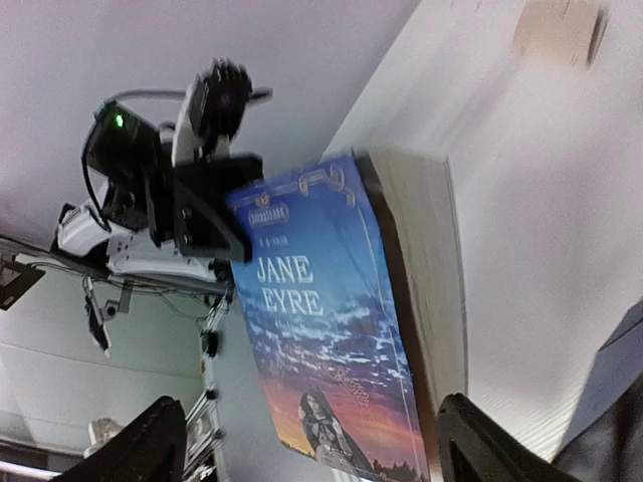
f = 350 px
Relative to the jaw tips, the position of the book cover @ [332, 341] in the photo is higher.
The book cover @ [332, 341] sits 182mm from the camera.
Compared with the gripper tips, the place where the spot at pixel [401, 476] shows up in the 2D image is lower.
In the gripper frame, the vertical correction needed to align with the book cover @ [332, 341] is 42mm down.
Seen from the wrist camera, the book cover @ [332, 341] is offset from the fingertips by 7mm right.
